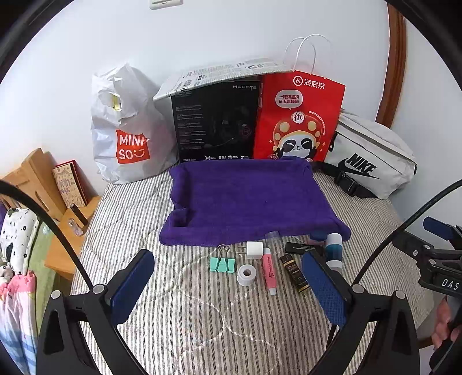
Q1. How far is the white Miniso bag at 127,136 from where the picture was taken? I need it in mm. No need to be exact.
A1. 337 millimeters

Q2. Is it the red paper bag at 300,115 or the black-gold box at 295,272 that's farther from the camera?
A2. the red paper bag

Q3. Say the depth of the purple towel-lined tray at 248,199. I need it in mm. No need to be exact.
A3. 402 millimeters

